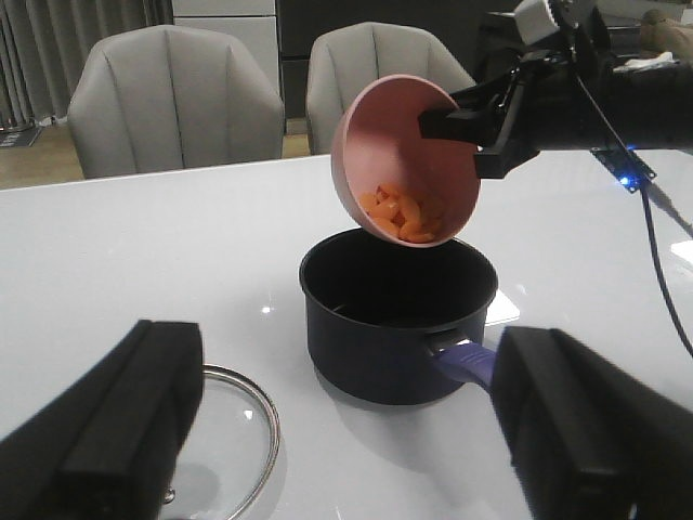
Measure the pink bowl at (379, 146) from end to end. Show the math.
Actual span ≈ 13.3 cm
Endpoints: (367, 87), (441, 242)
Apparent span = √((441 - 367)² + (242 - 87)²) = 172 px
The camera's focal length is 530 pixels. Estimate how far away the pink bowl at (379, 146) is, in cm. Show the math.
Distance = focal length · actual span / apparent span = 530 · 13.3 / 172 = 41.0 cm
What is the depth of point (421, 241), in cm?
42.0
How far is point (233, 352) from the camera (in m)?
0.50
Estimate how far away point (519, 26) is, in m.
0.34
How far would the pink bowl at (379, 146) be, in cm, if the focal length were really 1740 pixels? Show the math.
Distance = focal length · actual span / apparent span = 1740 · 13.3 / 172 = 134.5 cm
